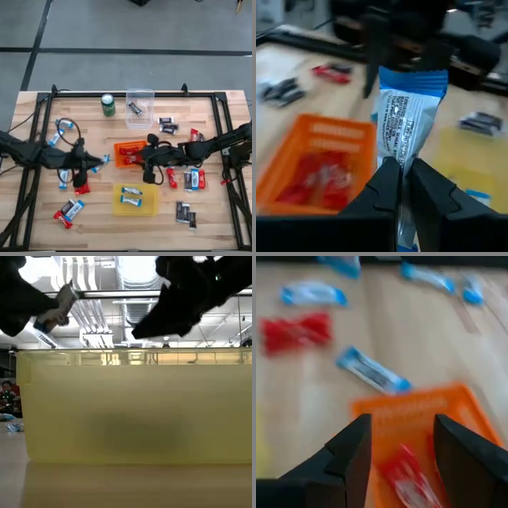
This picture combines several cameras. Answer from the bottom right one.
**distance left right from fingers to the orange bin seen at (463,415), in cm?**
Right 6.4 cm

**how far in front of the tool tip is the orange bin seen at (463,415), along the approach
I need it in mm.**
Approximately 118 mm

